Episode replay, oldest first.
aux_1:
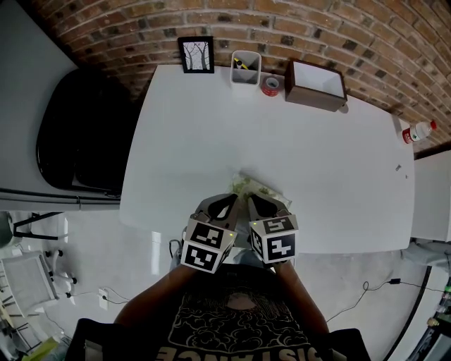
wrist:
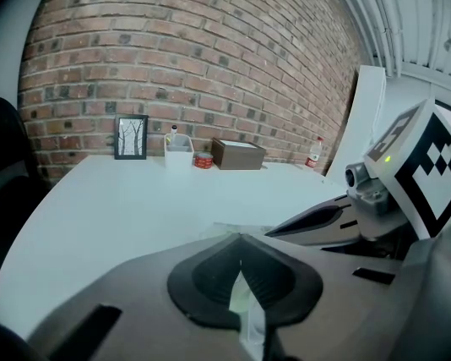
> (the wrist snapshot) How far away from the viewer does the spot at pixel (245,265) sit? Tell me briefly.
About 4 inches.
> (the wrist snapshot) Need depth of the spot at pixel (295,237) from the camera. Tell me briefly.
Roughly 4 inches.
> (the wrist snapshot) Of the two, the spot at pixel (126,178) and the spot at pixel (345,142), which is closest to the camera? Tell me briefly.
The spot at pixel (126,178), I think.
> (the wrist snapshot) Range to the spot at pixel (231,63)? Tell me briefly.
Roughly 15 inches from the viewpoint.
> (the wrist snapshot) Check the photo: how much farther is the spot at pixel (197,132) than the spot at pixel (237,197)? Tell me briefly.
Approximately 6 inches.
